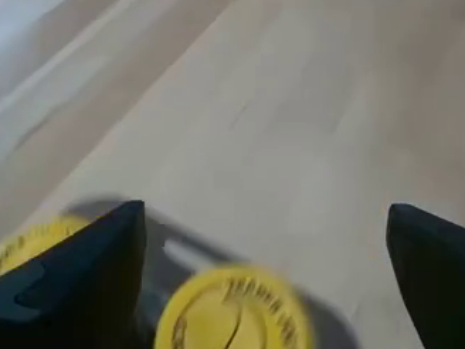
shift to point the gripper at the yellow-lidded jar @ (x=233, y=345) (millimeters; count left and down as positive): [4, 52]
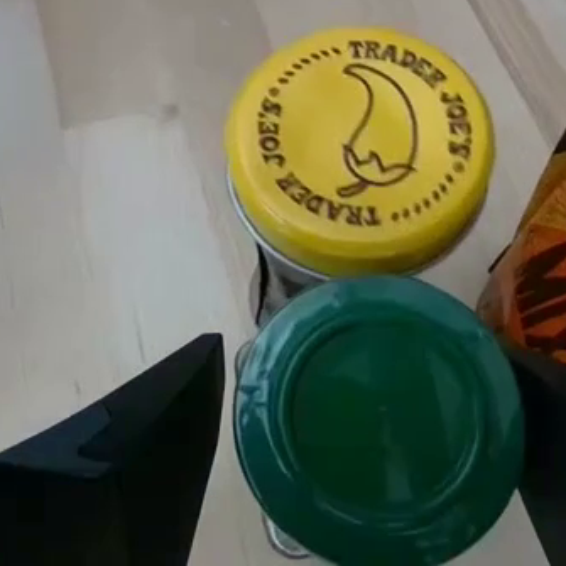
shift to point the gripper at the lid @ (x=360, y=141) (millimeters; count left and down as positive): [-1, -44]
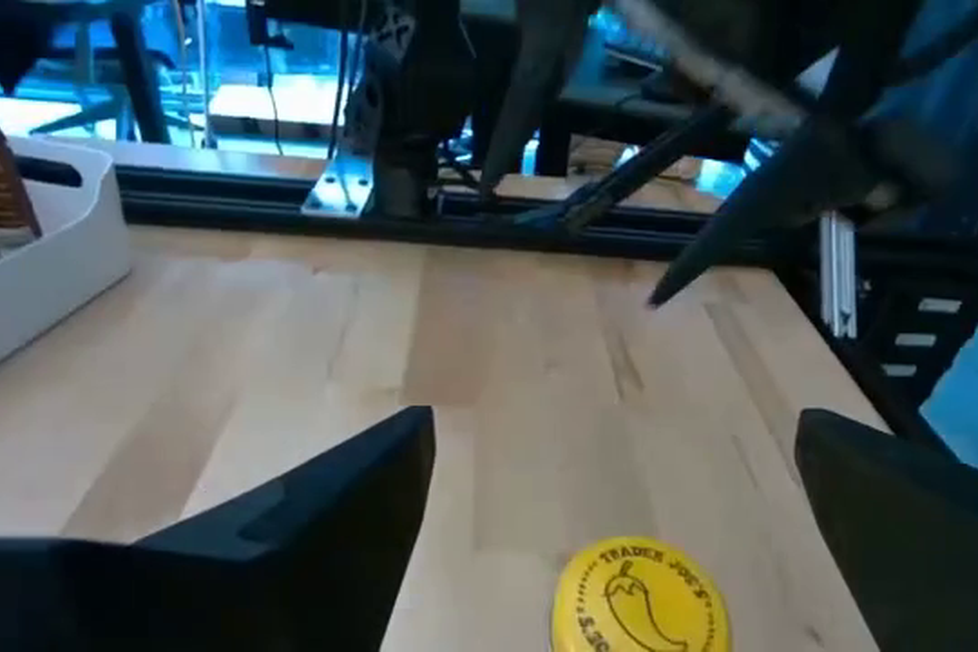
shift to point the gripper at the lid @ (x=638, y=604) (millimeters; use signs: + is left and down): [-15, 67]
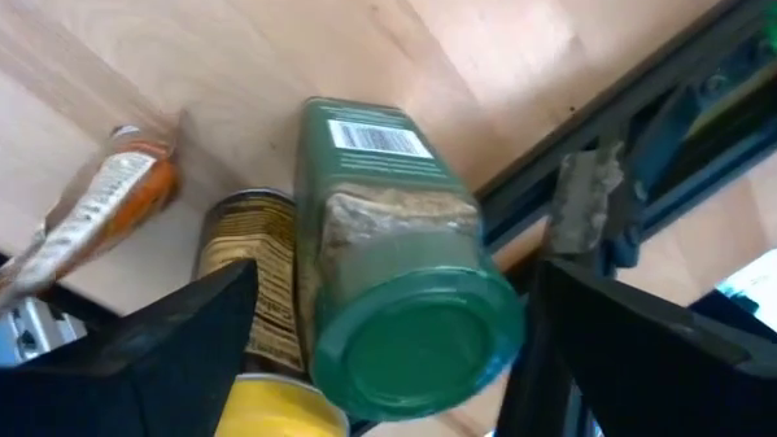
shift to point the gripper at the yellow lid @ (x=276, y=406) (millimeters; count left and down as positive): [30, 19]
